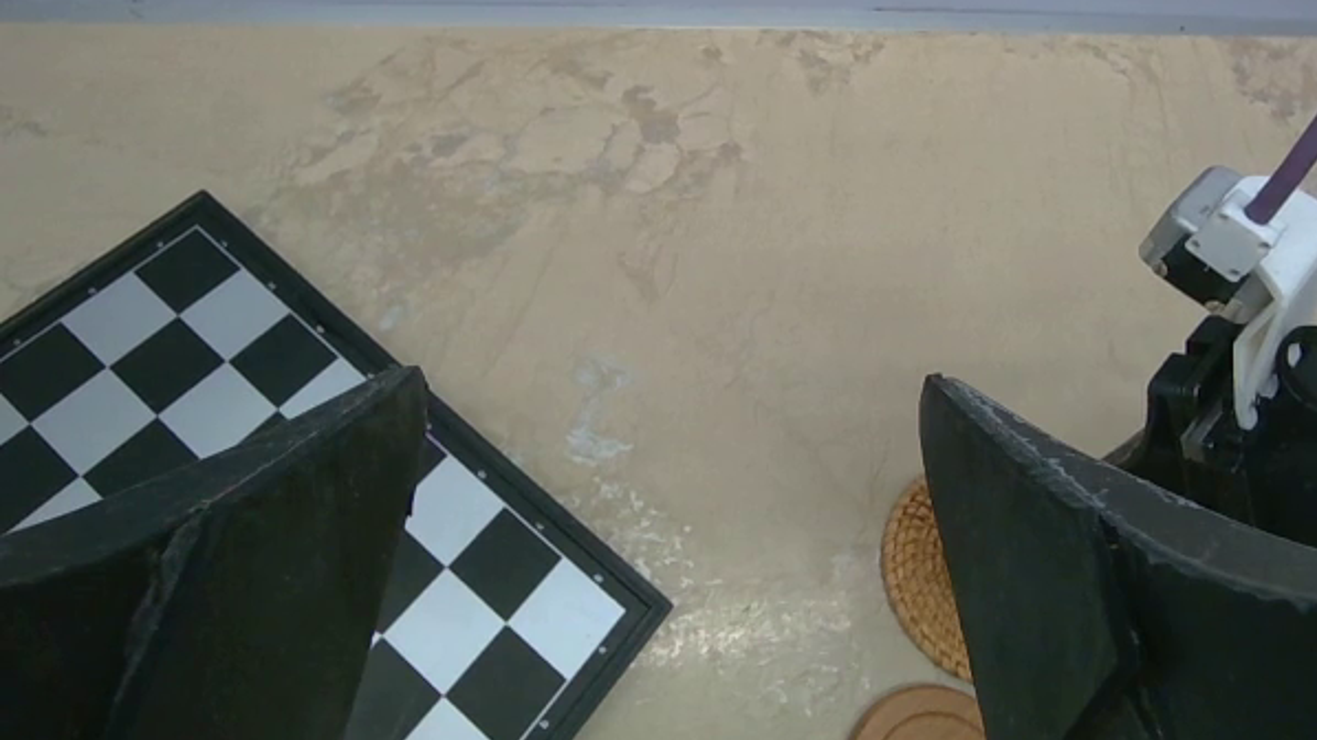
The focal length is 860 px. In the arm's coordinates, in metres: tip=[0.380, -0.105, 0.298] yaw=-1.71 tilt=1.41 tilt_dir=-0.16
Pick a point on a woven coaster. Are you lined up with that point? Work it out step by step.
Woven coaster: pixel (912, 556)
Going straight down, the gripper lands at: (605, 636)
Error right in the picture ≈ 0.147 m
Error up in the picture ≈ 0.043 m
Picture right, in the arm's axes = (cos(yaw), sin(yaw)) = (cos(-1.71), sin(-1.71)) = (-0.139, -0.990)
Picture up, in the arm's axes = (-sin(yaw), cos(yaw)) = (0.990, -0.139)
Move = error right × picture right + error up × picture up = 0.147 × (-0.139, -0.990) + 0.043 × (0.990, -0.139) = (0.022, -0.152) m
New position = tip + move = (0.380, -0.105) + (0.022, -0.152) = (0.402, -0.257) m
Distance to move = √(0.022² + (-0.152)²) = 0.154 m
Lined up (within 0.02 m)? 0.154 ≥ 0.02, so no
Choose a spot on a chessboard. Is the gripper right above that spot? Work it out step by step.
Chessboard: pixel (188, 344)
Going straight down, the gripper lands at: (605, 636)
Error right in the picture ≈ -0.203 m
Error up in the picture ≈ 0.120 m
Picture right, in the arm's axes = (cos(yaw), sin(yaw)) = (cos(-1.71), sin(-1.71)) = (-0.139, -0.990)
Picture up, in the arm's axes = (-sin(yaw), cos(yaw)) = (0.990, -0.139)
Move = error right × picture right + error up × picture up = -0.203 × (-0.139, -0.990) + 0.120 × (0.990, -0.139) = (0.147, 0.184) m
New position = tip + move = (0.380, -0.105) + (0.147, 0.184) = (0.527, 0.079) m
Distance to move = √(0.147² + 0.184²) = 0.236 m
Lined up (within 0.02 m)? 0.236 ≥ 0.02, so no
